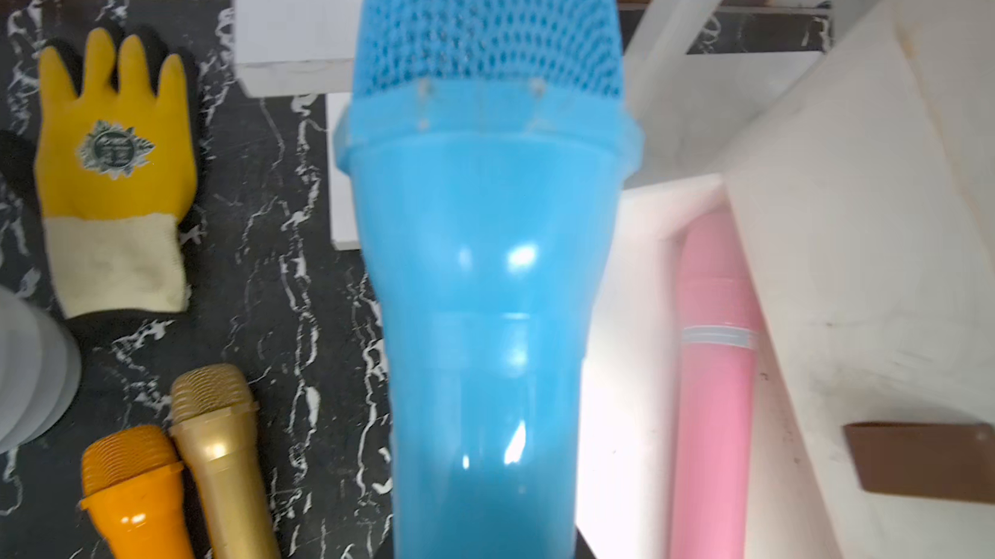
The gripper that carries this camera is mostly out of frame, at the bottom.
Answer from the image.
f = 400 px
**Which side would I find the pink microphone at (x=712, y=432) on relative to my fingers, left or right?**
Confirmed: right.

**Does the blue microphone at (x=485, y=338) lie closer than 5in to the tips of the claw?**
Yes

**tcp to the pink microphone at (x=712, y=432) along the approach axis, how far
[inches]**
About 3.7in.

